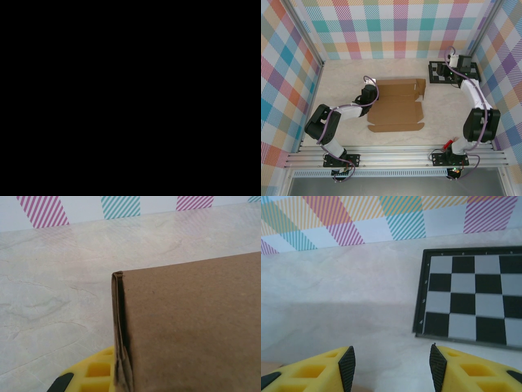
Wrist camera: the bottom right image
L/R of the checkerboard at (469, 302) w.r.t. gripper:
Right
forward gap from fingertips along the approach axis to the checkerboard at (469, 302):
16.7 centimetres
